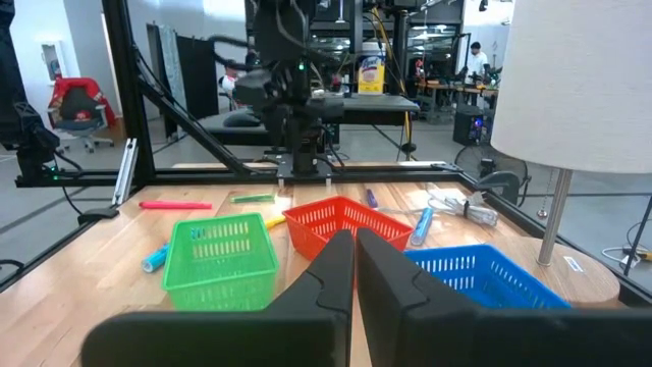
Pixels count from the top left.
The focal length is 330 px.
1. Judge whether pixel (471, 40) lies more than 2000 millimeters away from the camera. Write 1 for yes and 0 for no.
1
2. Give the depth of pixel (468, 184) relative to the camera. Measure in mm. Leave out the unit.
739
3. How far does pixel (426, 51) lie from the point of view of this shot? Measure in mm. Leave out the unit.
4792
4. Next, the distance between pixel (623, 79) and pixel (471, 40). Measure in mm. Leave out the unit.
5371
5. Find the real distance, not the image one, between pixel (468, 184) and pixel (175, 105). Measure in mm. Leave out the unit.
672
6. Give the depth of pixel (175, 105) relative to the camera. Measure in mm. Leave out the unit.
721
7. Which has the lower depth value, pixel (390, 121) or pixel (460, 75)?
pixel (390, 121)
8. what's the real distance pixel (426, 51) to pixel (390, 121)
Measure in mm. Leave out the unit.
4340
